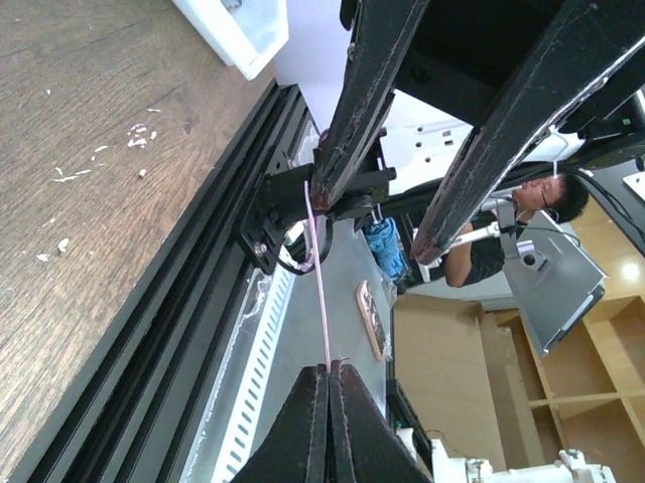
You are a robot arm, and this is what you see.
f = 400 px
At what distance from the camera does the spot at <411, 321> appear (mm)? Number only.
3473
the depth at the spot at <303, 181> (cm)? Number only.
44.3
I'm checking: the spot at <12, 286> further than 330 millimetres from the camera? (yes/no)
No.
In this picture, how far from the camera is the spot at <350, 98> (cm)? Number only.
9.0
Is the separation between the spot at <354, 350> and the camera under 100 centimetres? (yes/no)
Yes.
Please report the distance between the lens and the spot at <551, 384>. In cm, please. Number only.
307.1
